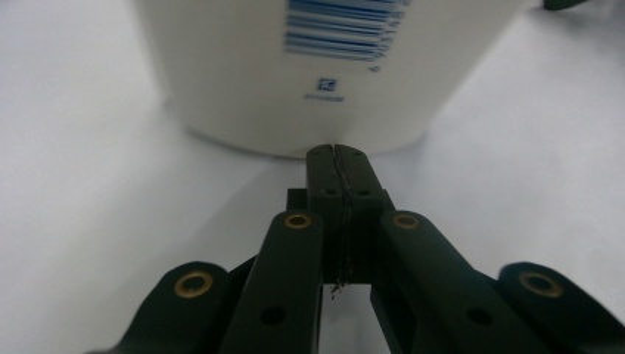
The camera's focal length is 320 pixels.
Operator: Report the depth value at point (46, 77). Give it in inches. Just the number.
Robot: 4.6
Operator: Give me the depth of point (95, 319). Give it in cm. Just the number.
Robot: 9.1
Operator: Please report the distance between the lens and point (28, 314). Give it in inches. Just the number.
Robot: 3.5
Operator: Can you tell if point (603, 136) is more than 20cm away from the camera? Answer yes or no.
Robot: no
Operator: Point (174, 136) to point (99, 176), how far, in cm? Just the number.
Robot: 2.7
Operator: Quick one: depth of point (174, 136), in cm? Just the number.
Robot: 11.6
